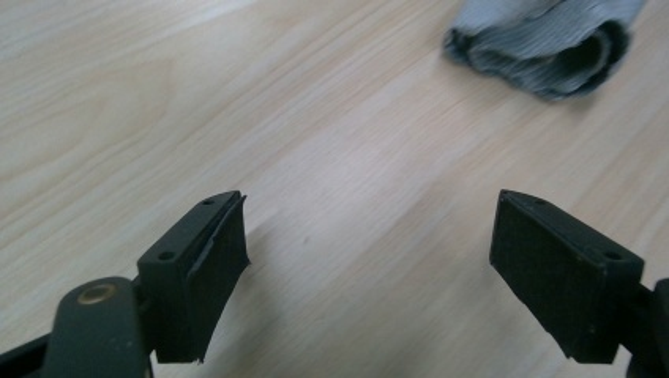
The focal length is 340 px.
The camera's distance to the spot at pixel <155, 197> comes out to 11.7 centimetres.
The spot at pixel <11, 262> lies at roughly 10.7 centimetres from the camera.
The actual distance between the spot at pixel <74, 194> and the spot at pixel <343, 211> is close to 9.2 centimetres.
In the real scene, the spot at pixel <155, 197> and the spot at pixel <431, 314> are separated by 10.0 centimetres, point to point.
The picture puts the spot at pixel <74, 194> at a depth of 11.6 centimetres.
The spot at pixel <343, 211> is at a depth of 12.0 centimetres.
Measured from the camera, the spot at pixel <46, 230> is 11.1 centimetres away.
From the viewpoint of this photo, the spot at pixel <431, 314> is 10.9 centimetres away.
